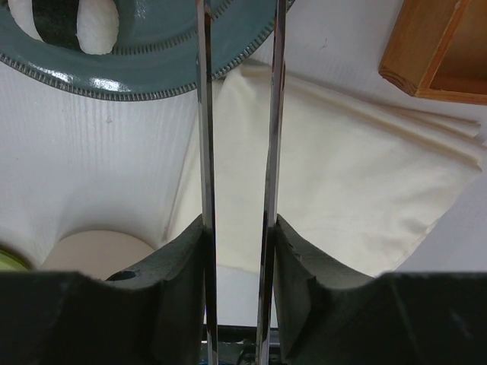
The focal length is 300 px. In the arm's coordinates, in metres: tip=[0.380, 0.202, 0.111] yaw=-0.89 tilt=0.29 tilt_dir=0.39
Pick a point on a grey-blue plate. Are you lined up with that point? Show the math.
Grey-blue plate: at (151, 64)
Where the gripper would land: (230, 142)
Gap right in the picture ~ -0.048 m
Gap up in the picture ~ 0.055 m
Picture right, in the arm's axes = (cos(yaw), sin(yaw)) = (cos(-0.89), sin(-0.89)) = (0.629, -0.777)
Picture up, in the arm's axes = (-sin(yaw), cos(yaw)) = (0.777, 0.629)
Move = gap right * picture right + gap up * picture up = -0.048 * (0.629, -0.777) + 0.055 * (0.777, 0.629) = (0.013, 0.072) m
Target = tip + move = (0.380, 0.202) + (0.013, 0.072) = (0.393, 0.274) m
Distance to move = sqrt(0.013**2 + 0.072**2) = 0.073 m
Lined up (within 0.02 m)? 0.073 >= 0.02, so no
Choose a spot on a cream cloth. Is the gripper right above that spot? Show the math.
Cream cloth: at (373, 174)
Where the gripper would land: (230, 142)
Gap right in the picture ~ 0.113 m
Gap up in the picture ~ -0.030 m
Picture right, in the arm's axes = (cos(yaw), sin(yaw)) = (cos(-0.89), sin(-0.89)) = (0.629, -0.777)
Picture up, in the arm's axes = (-sin(yaw), cos(yaw)) = (0.777, 0.629)
Move = gap right * picture right + gap up * picture up = 0.113 * (0.629, -0.777) + (-0.030) * (0.777, 0.629) = (0.048, -0.107) m
Target = tip + move = (0.380, 0.202) + (0.048, -0.107) = (0.428, 0.095) m
Distance to move = sqrt(0.048**2 + (-0.107)**2) = 0.117 m
Lined up (within 0.02 m)? 0.117 >= 0.02, so no
